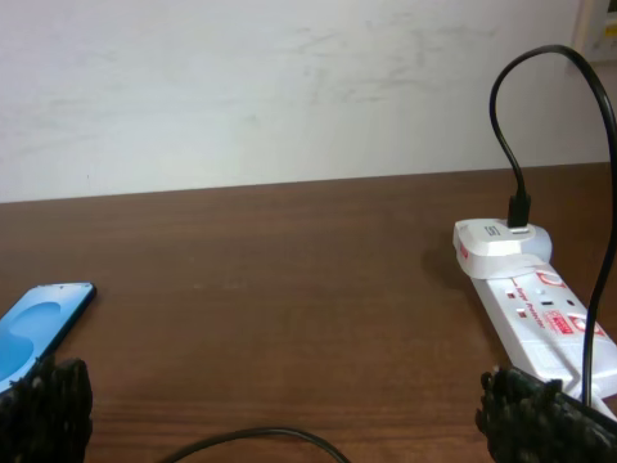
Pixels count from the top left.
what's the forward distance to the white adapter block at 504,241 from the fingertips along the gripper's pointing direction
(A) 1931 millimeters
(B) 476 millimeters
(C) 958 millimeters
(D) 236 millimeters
D
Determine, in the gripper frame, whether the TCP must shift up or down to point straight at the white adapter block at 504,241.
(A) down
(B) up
A
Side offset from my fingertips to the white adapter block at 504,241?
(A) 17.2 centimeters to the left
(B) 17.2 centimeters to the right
B
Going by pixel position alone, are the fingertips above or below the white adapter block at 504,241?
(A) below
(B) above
A
